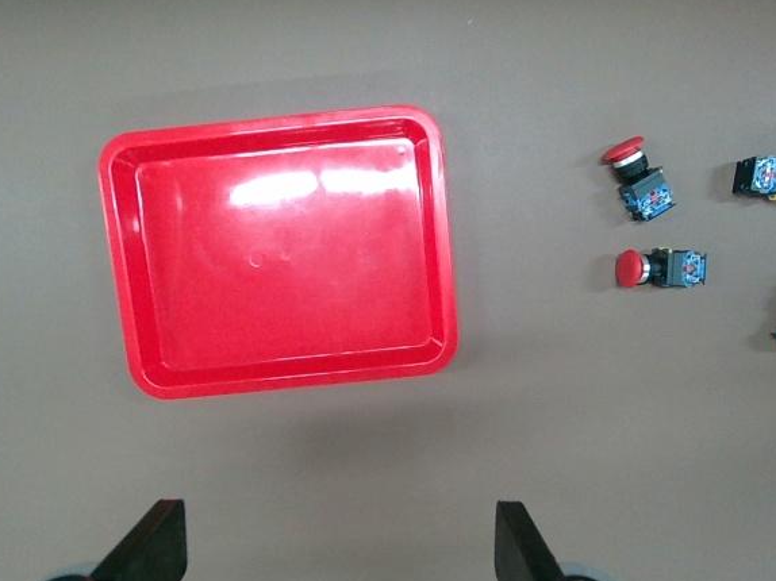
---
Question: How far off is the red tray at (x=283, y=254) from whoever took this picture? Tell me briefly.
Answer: Approximately 54 cm.

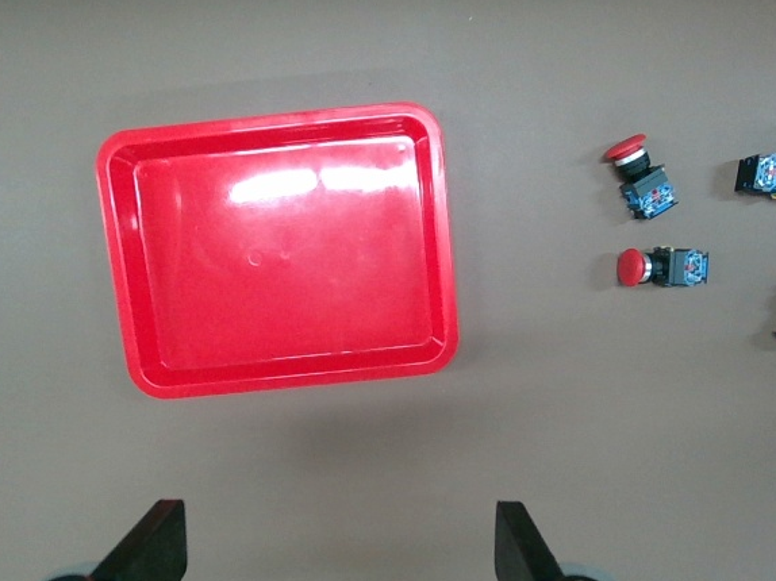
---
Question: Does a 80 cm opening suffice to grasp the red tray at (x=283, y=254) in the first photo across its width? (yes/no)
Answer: Yes

